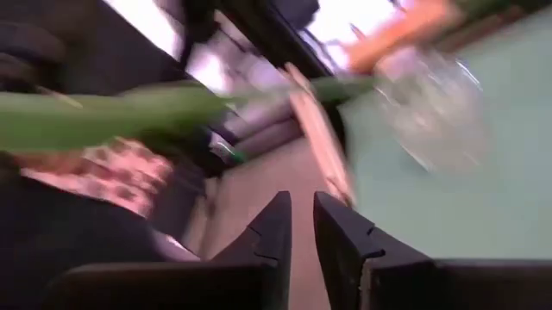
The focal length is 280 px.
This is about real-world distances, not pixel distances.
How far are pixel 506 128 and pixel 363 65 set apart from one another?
194 mm

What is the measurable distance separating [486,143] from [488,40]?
0.110 metres

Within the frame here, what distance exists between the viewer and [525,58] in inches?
9.36

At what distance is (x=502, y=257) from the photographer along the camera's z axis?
0.636 ft

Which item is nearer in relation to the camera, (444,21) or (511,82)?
(511,82)

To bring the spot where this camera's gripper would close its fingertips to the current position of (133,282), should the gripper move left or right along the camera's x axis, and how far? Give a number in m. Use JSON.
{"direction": "left", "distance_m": 0.029}

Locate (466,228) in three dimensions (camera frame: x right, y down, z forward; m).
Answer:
(0.140, 0.056, 0.210)

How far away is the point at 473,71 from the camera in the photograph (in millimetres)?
264

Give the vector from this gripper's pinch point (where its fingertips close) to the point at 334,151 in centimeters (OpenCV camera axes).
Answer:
(4.8, -2.3, 20.1)

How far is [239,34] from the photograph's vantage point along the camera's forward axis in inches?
11.07

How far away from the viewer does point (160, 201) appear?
1.937 m

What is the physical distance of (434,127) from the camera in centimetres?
20.9

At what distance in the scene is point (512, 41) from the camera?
25.0 centimetres

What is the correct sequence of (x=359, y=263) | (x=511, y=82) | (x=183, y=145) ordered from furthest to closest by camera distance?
(x=183, y=145), (x=511, y=82), (x=359, y=263)

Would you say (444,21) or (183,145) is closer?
(444,21)

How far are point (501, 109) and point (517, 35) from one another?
77 mm

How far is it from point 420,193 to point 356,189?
0.065m

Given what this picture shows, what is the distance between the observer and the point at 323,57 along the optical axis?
31.8 centimetres

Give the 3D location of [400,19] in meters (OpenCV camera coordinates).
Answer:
(0.156, -0.178, 0.364)

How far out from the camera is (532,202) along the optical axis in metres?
0.192

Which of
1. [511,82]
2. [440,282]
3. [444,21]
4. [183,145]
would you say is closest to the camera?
[440,282]

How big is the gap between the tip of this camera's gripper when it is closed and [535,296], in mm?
76

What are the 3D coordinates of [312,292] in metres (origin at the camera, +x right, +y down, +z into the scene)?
(0.030, 0.134, 0.270)

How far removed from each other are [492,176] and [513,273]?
0.225 metres

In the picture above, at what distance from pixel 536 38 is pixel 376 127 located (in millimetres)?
152

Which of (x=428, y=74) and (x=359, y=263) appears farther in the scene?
(x=428, y=74)

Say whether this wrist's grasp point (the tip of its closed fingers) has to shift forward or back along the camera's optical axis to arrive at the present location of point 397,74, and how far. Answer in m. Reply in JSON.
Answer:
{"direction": "forward", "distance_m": 0.097}
